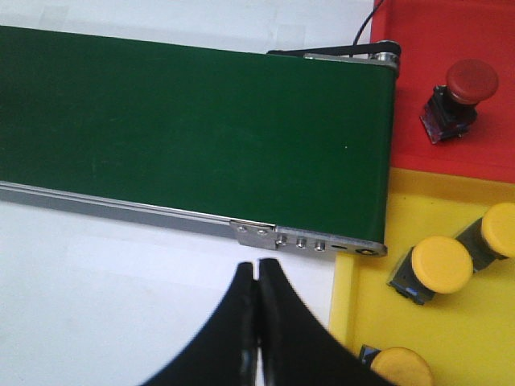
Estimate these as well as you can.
- my fingertips and the red button located at (x=472, y=80), less than 39cm apart? Write 1 for yes and 0 for no.
- 1
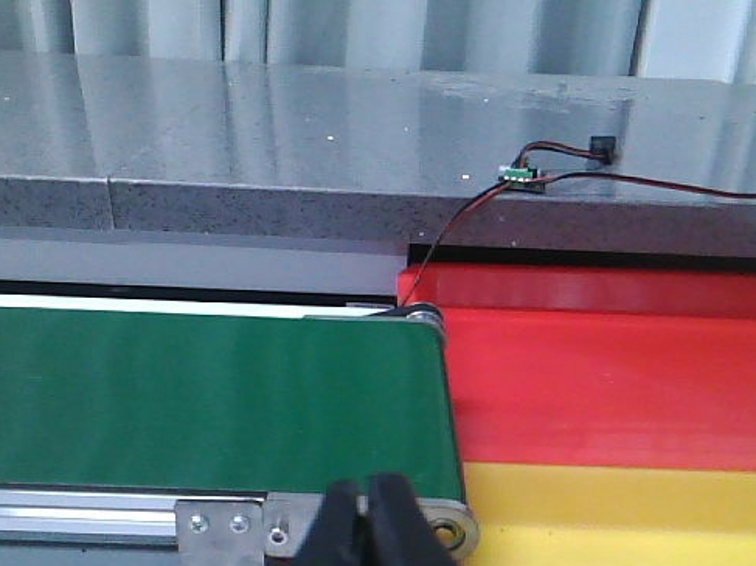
- my fingertips and the red tray located at (x=579, y=366), less than 90cm apart? Write 1 for yes and 0 for no.
- 1
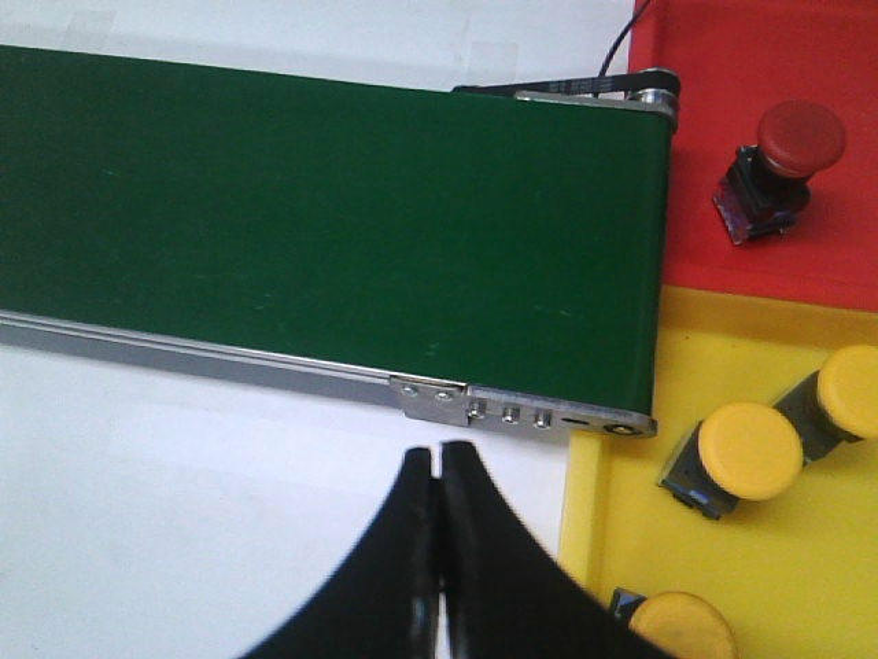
- my fingertips and the red button located at (x=800, y=133), less than 52cm apart? Write 1 for yes and 0 for no.
- 1
